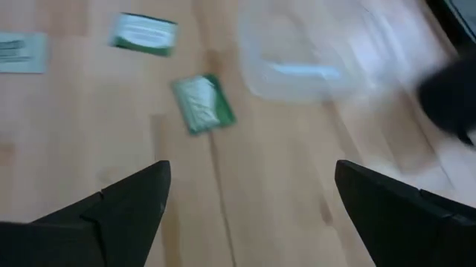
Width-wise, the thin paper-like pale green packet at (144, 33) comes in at 2.1 inches.
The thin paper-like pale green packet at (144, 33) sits 8.7 inches from the camera.
